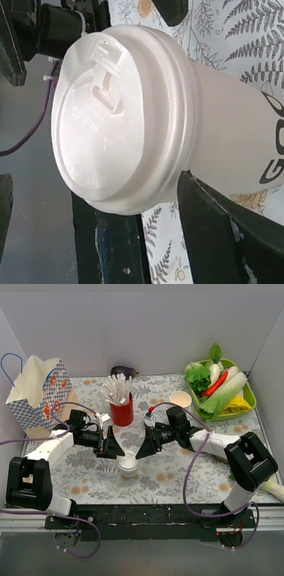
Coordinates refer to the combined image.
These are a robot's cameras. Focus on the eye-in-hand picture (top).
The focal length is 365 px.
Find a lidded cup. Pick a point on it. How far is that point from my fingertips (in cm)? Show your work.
Where the fingertips would meet: at (95, 182), depth ~ 14.9 cm
Lidded cup: at (172, 131), depth ~ 14.4 cm
Ahead = object depth - fingertip depth = 14.4 - 14.9 = -0.5 cm
Right of the fingertips ~ 3.1 cm
Down from the fingertips ~ -2.1 cm
Straight-line distance = sqrt(ahead**2 + right**2 + down**2) = sqrt((-0.5)**2 + 3.1**2 + (-2.1)**2) = 3.8 cm
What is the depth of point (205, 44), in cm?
29.0
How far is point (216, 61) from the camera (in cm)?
27.7
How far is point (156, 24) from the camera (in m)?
0.349
